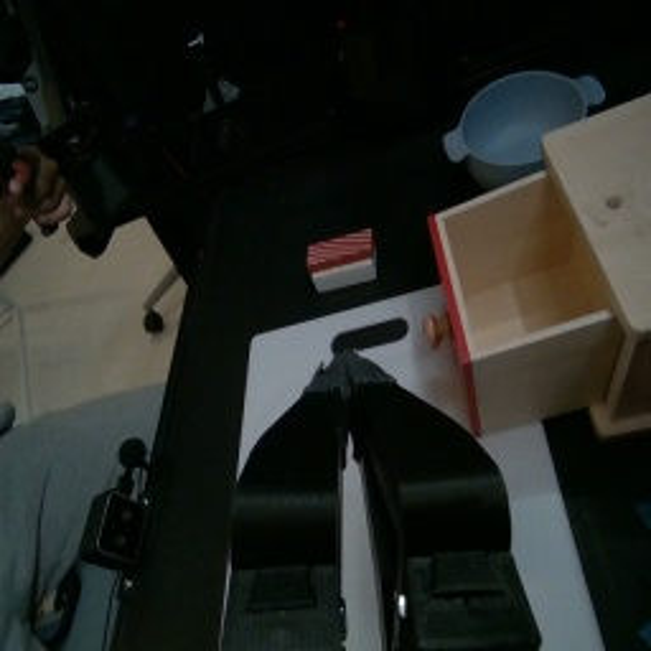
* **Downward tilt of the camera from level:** 49°
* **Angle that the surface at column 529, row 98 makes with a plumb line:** 26°
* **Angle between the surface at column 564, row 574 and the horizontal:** 2°
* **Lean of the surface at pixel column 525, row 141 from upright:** 71°
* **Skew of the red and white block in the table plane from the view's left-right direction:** 1°
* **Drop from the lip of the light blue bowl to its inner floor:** 4.1 cm
